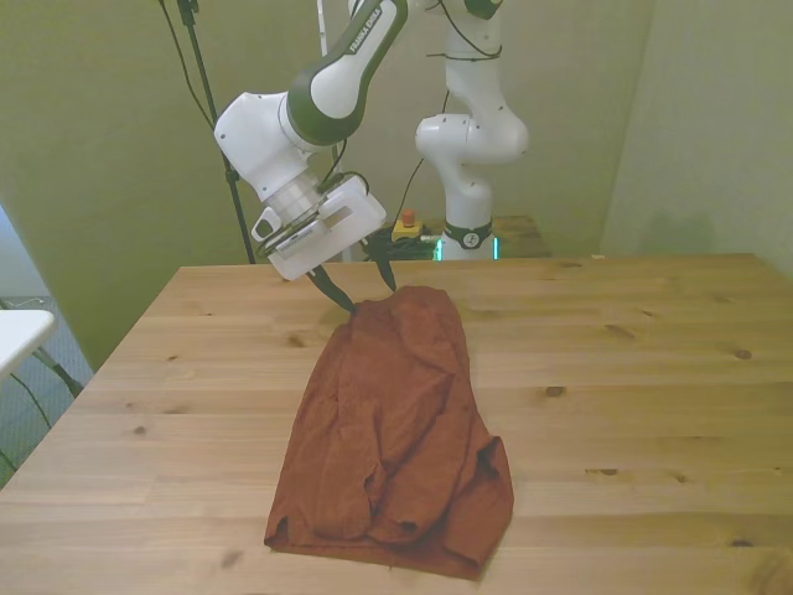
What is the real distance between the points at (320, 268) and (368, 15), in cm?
36.3
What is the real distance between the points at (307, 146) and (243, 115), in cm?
9.2
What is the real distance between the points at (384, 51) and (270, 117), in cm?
18.0
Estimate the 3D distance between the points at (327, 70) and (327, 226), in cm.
21.1
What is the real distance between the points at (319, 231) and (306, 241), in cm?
2.7
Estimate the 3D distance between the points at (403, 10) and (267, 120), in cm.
24.4
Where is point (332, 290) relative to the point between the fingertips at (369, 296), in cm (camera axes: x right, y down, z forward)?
-6.0, -1.0, -0.3
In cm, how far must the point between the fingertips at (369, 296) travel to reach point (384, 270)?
6.1
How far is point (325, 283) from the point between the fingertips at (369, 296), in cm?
7.5
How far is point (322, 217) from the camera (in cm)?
71.7
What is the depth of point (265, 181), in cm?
67.9
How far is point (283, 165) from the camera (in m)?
0.678
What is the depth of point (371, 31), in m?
0.649
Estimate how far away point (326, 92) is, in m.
0.605
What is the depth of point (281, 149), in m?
0.676
